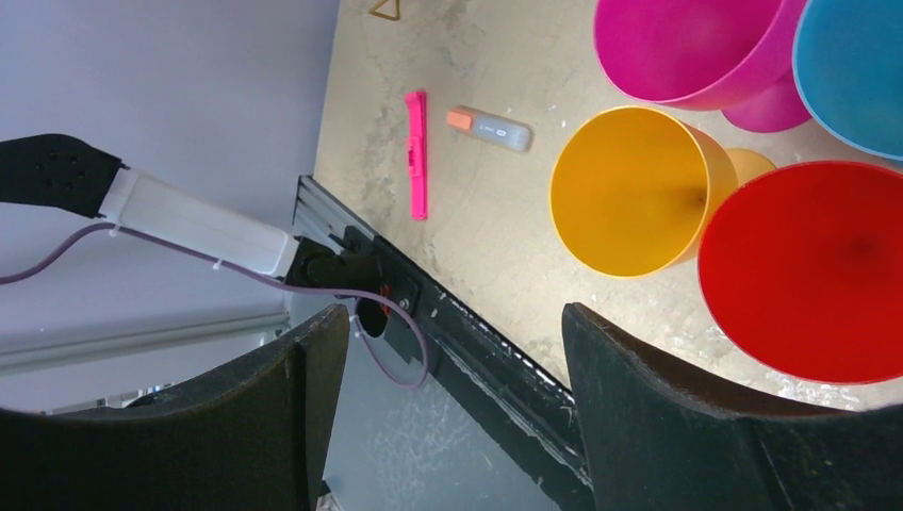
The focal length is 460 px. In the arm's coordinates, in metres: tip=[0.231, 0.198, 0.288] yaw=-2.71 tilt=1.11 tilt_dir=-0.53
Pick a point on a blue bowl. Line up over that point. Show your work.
Blue bowl: at (848, 45)
Going straight down, the gripper lands at: (630, 282)
Error right in the image ≈ 0.073 m
Error up in the image ≈ 0.099 m
Image right, in the arm's axes = (cos(yaw), sin(yaw)) = (cos(-2.71), sin(-2.71)) = (-0.908, -0.418)
Image up, in the arm's axes = (-sin(yaw), cos(yaw)) = (0.418, -0.908)
Move = error right * image right + error up * image up = 0.073 * (-0.908, -0.418) + 0.099 * (0.418, -0.908) = (-0.025, -0.120) m
Target = tip + move = (0.231, 0.198) + (-0.025, -0.120) = (0.206, 0.078) m
Distance to move = sqrt((-0.025)^2 + (-0.120)^2) = 0.123 m
Lined up to begin with (within 0.02 m)? 0.123 >= 0.02, so no
